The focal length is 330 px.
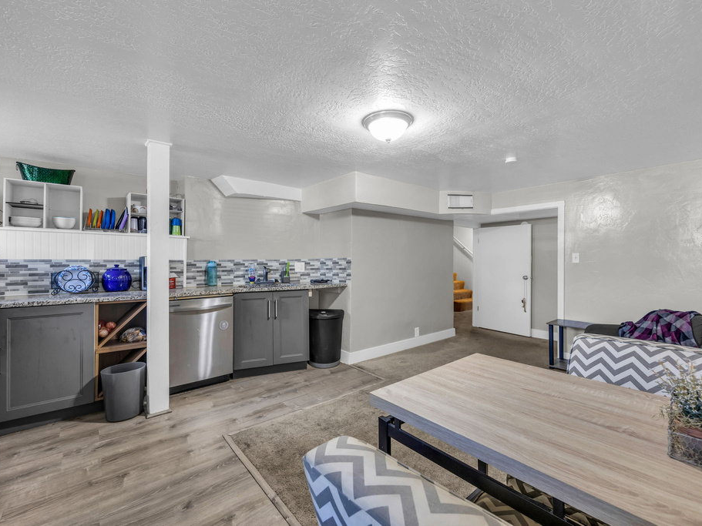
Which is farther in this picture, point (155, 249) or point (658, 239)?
point (658, 239)

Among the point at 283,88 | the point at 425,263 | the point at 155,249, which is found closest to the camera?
the point at 283,88

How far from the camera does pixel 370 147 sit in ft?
9.46

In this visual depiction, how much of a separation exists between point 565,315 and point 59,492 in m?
4.98

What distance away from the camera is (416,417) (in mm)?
1120

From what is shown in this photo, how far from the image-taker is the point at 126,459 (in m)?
2.10

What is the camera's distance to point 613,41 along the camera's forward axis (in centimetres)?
151

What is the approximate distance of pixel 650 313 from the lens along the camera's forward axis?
3.25m

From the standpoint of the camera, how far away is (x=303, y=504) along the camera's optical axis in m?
1.73

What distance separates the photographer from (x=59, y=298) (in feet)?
8.70

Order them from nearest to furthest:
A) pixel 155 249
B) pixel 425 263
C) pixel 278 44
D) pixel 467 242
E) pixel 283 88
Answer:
pixel 278 44 < pixel 283 88 < pixel 155 249 < pixel 425 263 < pixel 467 242

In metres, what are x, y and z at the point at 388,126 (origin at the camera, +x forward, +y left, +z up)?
(2.24, -0.26, 0.93)

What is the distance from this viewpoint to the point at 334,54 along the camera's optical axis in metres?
1.60

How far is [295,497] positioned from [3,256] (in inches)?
128

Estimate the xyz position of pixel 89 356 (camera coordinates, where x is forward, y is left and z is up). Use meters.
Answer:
(2.69, 2.16, -0.78)

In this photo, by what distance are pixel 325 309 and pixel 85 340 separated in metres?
2.57

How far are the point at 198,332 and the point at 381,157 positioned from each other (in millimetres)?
2458

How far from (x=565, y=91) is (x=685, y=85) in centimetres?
63

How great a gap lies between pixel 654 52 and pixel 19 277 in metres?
4.88

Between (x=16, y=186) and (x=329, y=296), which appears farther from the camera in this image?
(x=329, y=296)

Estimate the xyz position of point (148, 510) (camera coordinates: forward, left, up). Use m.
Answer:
(1.69, 1.05, -1.29)

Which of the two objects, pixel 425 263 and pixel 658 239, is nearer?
pixel 658 239

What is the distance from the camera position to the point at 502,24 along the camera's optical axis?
1423 millimetres
